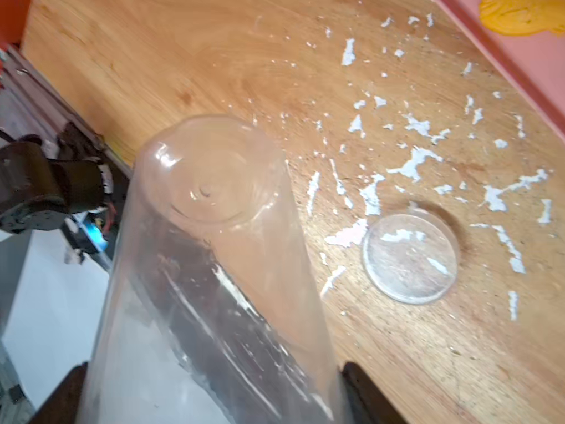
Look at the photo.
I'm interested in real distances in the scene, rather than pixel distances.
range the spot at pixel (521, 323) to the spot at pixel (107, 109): 45.1 cm.
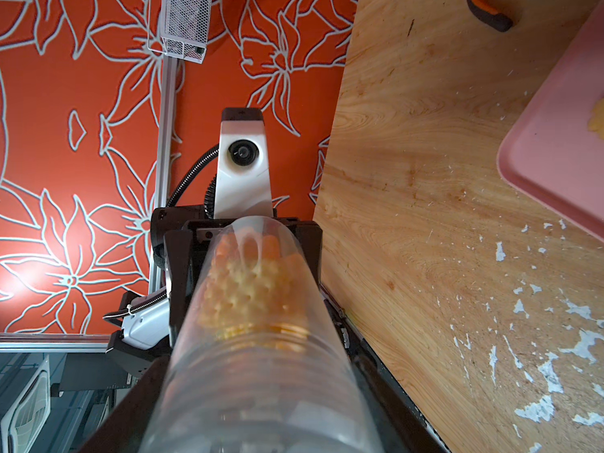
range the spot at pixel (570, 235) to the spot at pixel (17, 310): 106.3 cm.
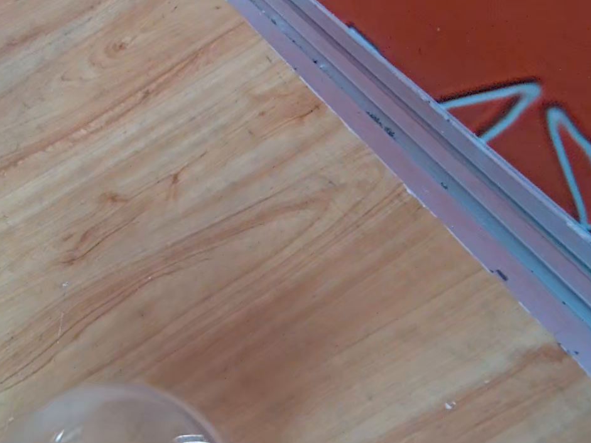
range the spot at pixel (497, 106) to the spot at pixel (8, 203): 31.1 cm.
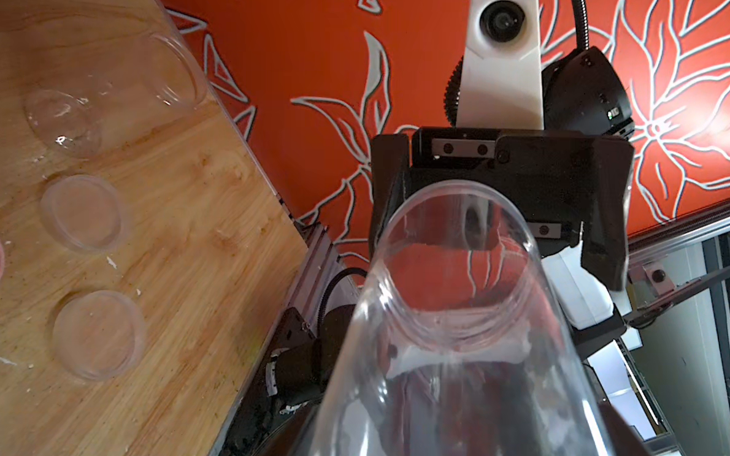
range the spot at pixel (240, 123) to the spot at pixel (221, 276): 31.4 cm.
